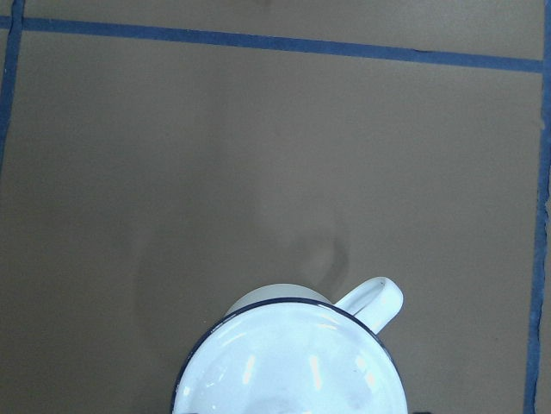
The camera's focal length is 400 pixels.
[INFO] 3D distance between point (280, 239) and point (90, 377) (centimeters): 16.4
[INFO] dist point (162, 101) to point (211, 383) (centimeters): 19.7
[INFO] foreground pick, point (269, 385) vs point (250, 169): point (269, 385)
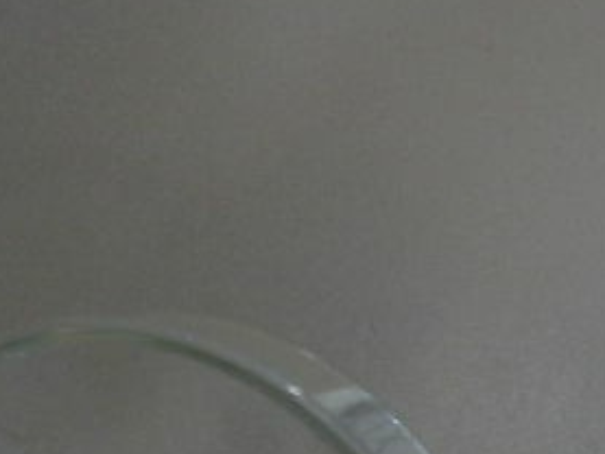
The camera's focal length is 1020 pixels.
[INFO] 3D distance between point (158, 249) and point (381, 184) (centimeters): 6.9
[INFO] dist point (256, 439) to point (254, 75) (centimeters): 9.4
[INFO] foreground pick, point (407, 73) vs point (158, 249): point (158, 249)
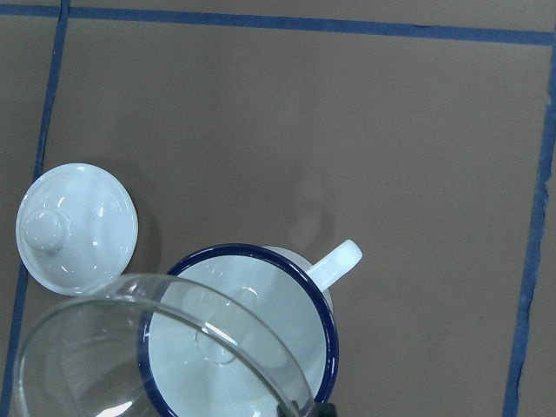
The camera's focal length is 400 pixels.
[INFO] 3D distance between point (297, 52) and point (465, 284) (centimeters): 21.5
[INFO] dist point (106, 319) to point (43, 266) (centimeters): 15.7
[INFO] foreground pick, point (87, 361) vs point (191, 198): point (87, 361)
